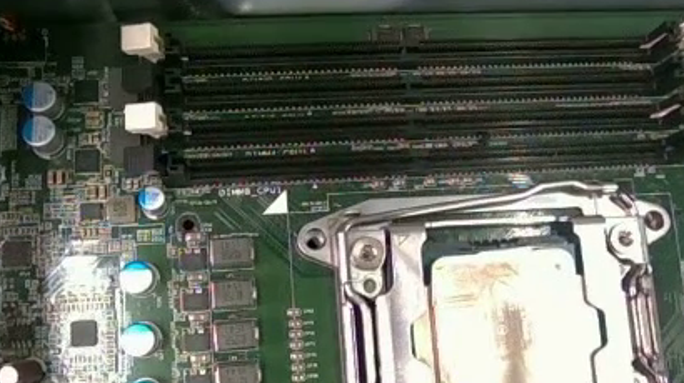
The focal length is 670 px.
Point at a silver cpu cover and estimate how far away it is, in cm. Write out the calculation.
Pixel: (501, 332)
Opposite edges: (345, 352), (656, 320)
Apparent size = sqrt((656 - 345)**2 + (352 - 320)**2) = 313 px
Actual size ~ 8.2 cm
Depth = focal length * actual size / apparent size = 670 * 8.2 / 313 = 17.6 cm
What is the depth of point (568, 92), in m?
0.184
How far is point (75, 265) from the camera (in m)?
0.167
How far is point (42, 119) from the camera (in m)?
0.163
